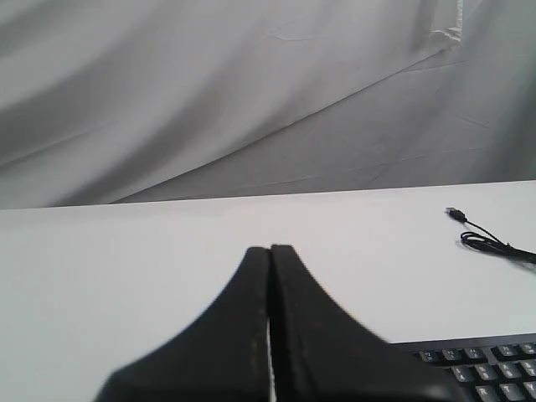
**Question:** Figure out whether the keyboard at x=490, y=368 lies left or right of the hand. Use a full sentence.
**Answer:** With the gripper as reference, the keyboard at x=490, y=368 sits to the right.

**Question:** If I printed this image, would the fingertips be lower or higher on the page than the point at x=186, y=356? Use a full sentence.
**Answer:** In the image, the fingertips appear higher than the point at x=186, y=356.

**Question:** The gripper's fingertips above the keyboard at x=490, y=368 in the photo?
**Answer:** Yes.

